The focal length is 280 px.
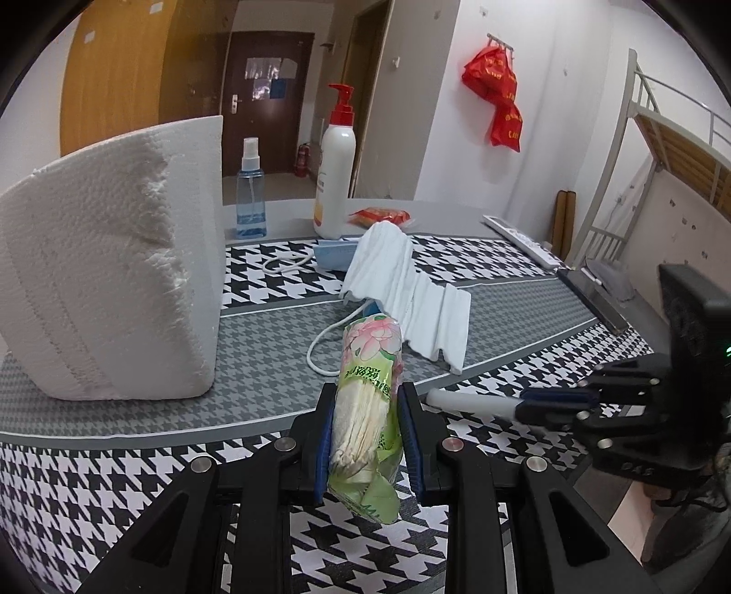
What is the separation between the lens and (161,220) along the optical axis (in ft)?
0.29

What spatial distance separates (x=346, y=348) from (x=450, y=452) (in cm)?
6.0

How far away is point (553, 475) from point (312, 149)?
12.119 ft

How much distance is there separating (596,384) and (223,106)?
3903mm

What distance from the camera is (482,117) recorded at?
1.13 metres

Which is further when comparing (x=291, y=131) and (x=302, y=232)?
(x=291, y=131)

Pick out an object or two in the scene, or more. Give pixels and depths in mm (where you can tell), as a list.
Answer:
- blue face mask (336, 254): 279 mm
- folded white towel (407, 293)

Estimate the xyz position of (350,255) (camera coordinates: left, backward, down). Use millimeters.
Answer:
(17, -280, -63)

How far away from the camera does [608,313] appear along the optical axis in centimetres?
34.1

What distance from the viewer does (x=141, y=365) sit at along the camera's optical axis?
0.405 feet

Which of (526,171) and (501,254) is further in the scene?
(526,171)

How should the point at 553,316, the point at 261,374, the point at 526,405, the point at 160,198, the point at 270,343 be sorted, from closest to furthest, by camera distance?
the point at 160,198 < the point at 526,405 < the point at 261,374 < the point at 270,343 < the point at 553,316

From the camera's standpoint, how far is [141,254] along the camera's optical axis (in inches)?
3.47

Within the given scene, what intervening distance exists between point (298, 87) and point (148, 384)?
151.13 inches

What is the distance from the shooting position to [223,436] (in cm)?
14.5

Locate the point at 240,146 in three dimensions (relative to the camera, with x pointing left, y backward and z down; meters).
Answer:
(1.608, -2.799, -2.157)

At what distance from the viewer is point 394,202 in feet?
1.70

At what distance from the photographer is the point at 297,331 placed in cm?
22.4
